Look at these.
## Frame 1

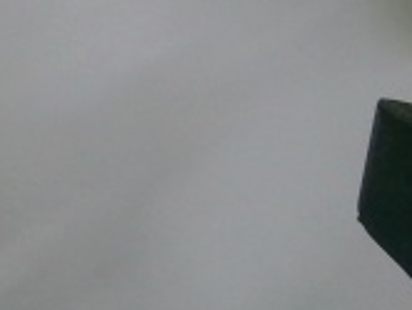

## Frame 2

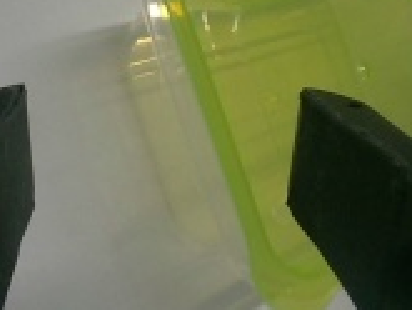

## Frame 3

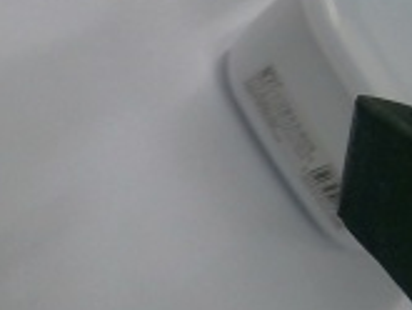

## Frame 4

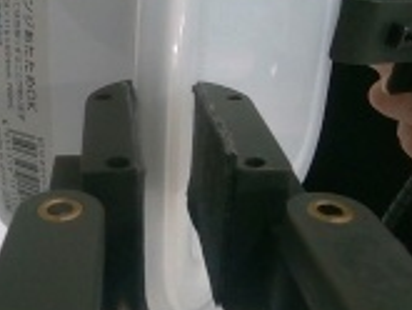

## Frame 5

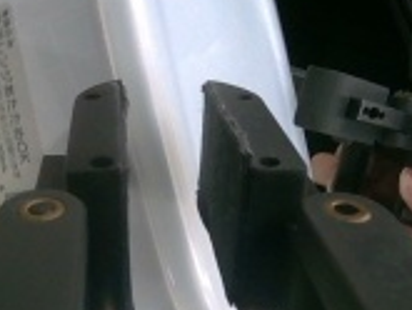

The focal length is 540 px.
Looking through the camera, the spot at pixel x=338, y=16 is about 43.7 in away.
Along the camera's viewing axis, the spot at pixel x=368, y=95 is 8.8 in out.
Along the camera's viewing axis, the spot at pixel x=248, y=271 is 3.3 in out.
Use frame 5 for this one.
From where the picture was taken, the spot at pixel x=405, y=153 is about 10.5 in away.
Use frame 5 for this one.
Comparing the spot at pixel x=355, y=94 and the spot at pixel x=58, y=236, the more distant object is the spot at pixel x=355, y=94.
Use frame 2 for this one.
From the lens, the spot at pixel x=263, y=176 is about 8.6 in away.
